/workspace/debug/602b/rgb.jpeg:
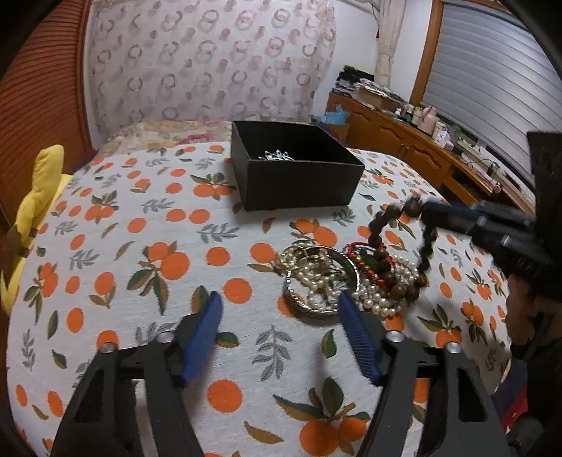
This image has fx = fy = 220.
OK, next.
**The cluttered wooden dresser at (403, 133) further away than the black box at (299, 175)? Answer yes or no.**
Yes

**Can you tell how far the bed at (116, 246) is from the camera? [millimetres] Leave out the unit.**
156

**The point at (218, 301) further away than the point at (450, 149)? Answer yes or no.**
No

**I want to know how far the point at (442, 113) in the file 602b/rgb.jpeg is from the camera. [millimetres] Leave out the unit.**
1232

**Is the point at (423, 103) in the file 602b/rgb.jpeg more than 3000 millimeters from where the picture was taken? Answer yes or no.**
No

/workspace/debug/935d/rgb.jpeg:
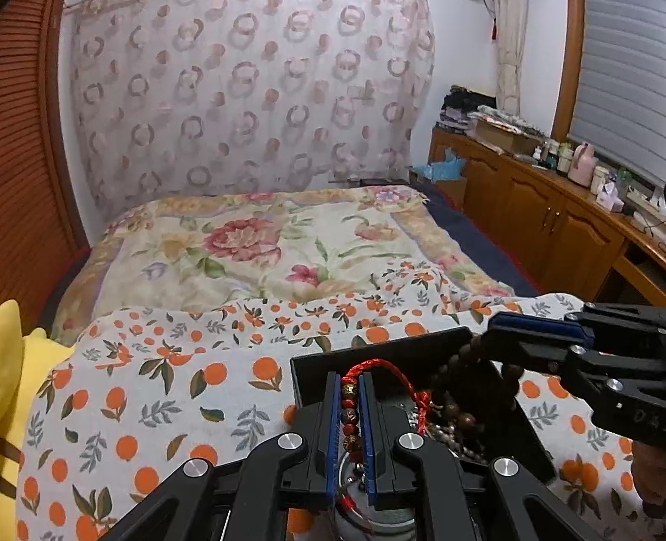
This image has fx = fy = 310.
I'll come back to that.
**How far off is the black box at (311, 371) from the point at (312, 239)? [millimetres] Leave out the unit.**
823

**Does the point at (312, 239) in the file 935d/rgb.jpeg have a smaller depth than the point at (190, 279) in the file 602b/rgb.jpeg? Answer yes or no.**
No

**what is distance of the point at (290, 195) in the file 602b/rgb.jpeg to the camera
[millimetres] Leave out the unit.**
215

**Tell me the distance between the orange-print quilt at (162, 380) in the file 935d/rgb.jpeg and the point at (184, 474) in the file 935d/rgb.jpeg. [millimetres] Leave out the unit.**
194

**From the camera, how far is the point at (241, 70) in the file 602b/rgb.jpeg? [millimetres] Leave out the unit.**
1504

